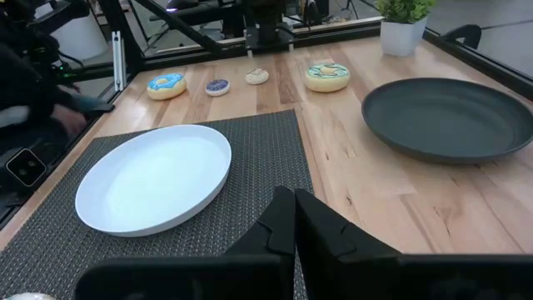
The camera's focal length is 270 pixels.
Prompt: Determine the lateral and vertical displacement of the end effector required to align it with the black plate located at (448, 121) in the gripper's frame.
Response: right: 23.5 cm, down: 3.4 cm

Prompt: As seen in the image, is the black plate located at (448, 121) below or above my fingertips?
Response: above

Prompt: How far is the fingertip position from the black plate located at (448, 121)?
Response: 35.5 cm

